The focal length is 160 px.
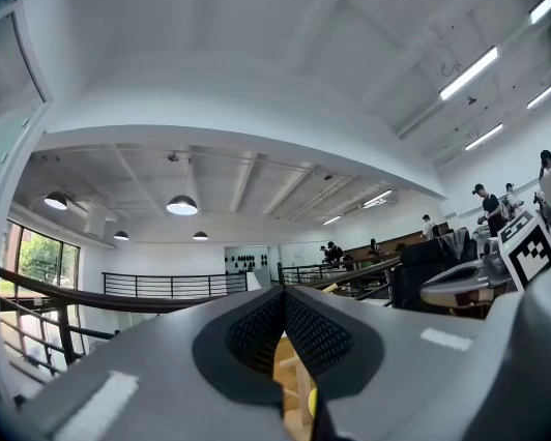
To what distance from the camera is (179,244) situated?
577.4 centimetres

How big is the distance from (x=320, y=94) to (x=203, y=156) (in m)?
2.78

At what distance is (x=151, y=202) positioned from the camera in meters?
4.28

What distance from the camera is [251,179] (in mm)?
4606

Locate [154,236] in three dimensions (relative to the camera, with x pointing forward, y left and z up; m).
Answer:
(5.397, 4.809, -0.689)

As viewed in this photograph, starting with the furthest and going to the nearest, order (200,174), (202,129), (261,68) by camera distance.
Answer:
(200,174), (261,68), (202,129)

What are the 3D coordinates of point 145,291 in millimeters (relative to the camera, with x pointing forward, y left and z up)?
(4765, 4953, -2757)

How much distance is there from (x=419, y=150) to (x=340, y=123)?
3.39 m

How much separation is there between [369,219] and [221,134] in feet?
22.96

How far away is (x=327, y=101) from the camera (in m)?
1.88

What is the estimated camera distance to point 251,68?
1517mm

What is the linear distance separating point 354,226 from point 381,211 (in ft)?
4.72

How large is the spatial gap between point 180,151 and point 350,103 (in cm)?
311.6

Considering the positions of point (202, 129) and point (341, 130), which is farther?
point (341, 130)

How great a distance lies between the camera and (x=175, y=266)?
18.089 feet

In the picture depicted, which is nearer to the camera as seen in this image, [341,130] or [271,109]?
[271,109]

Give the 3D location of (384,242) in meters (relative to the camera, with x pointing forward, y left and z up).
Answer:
(5.689, -4.554, -0.985)

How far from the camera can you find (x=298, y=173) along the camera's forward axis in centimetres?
428.8

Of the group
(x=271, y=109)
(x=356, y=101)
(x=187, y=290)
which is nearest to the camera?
(x=271, y=109)

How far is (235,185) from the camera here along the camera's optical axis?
4757 millimetres

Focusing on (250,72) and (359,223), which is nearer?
(250,72)

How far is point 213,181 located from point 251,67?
10.912 ft

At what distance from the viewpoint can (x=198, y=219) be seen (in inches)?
243.75
